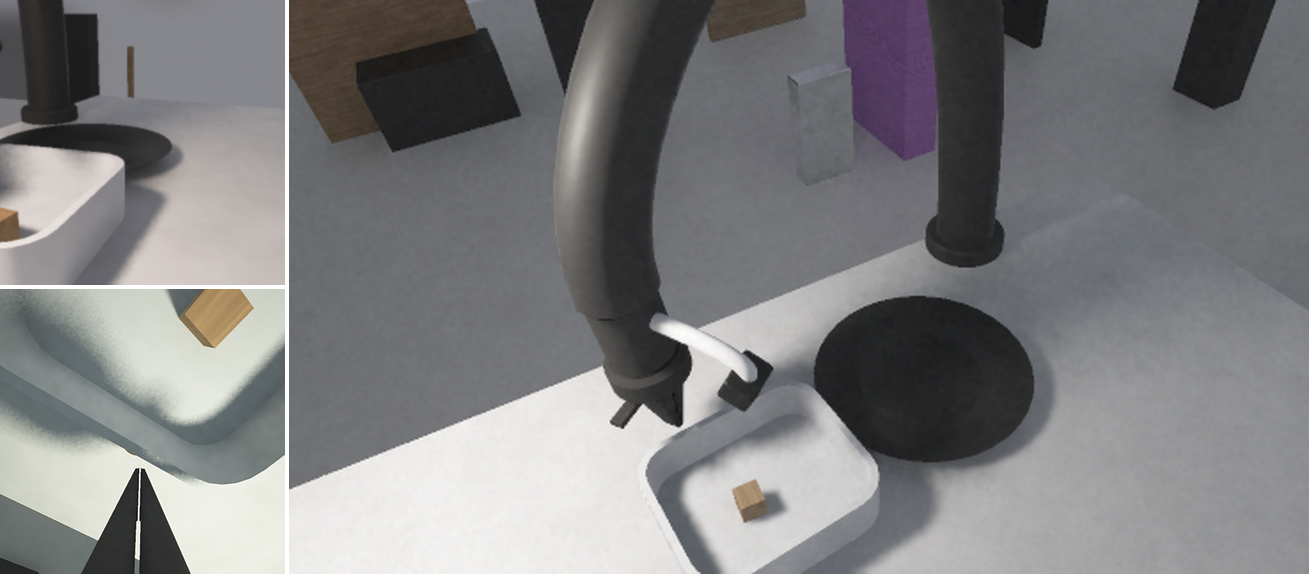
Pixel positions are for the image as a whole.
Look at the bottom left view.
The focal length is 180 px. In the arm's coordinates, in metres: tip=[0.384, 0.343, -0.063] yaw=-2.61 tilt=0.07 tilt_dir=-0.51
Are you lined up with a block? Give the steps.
Block: pixel (215, 314)
Spot straight below the gripper: (141, 452)
Offset right in the image ≈ 0.033 m
Offset up in the image ≈ 0.093 m
Image right, in the arm's axes = (cos(yaw), sin(yaw)) = (cos(-2.61), sin(-2.61)) = (-0.862, -0.507)
Image up, in the arm's axes = (-sin(yaw), cos(yaw)) = (0.507, -0.862)
Move = offset right × image right + offset up × image up = 0.033 × (-0.862, -0.507) + 0.093 × (0.507, -0.862) = (0.019, -0.097) m
Target = tip + move = (0.384, 0.343) + (0.019, -0.097) = (0.403, 0.246) m
Distance to move = √(0.019² + (-0.097)²) = 0.099 m
Lined up (within 0.02 m)? 0.099 ≥ 0.02, so no
